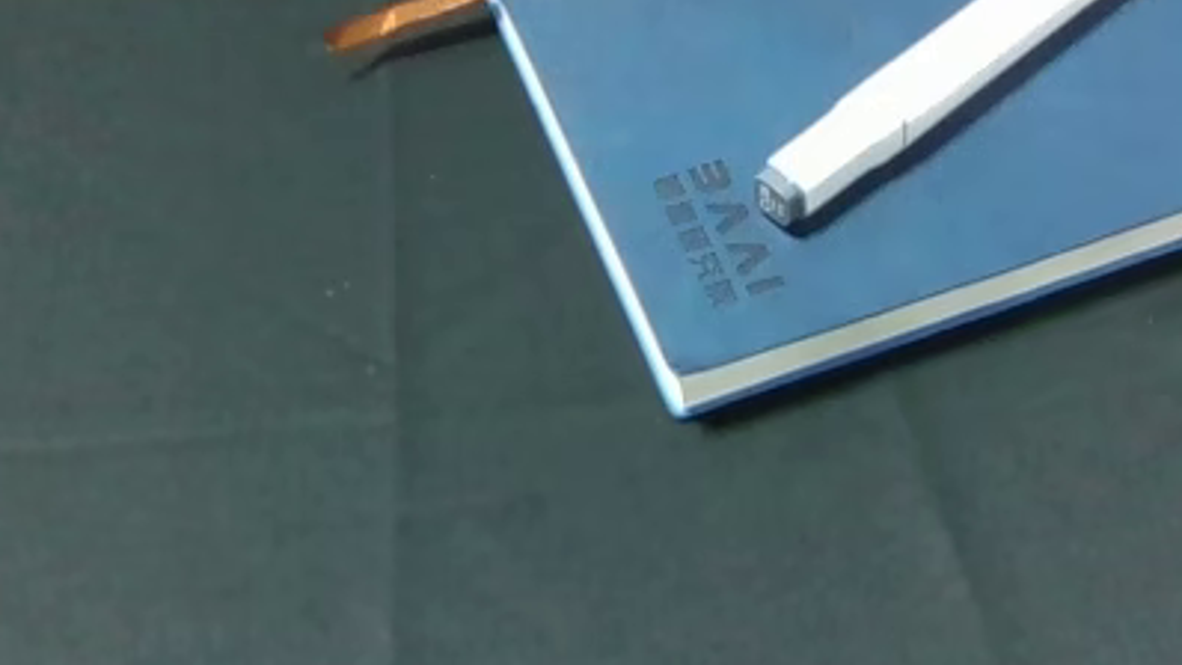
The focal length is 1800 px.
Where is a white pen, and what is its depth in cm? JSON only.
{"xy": [871, 126], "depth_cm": 40.8}
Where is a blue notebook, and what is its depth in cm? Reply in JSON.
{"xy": [687, 16], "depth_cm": 44.4}
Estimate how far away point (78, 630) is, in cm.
37.2
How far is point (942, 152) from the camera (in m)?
0.418
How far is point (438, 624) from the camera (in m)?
0.372
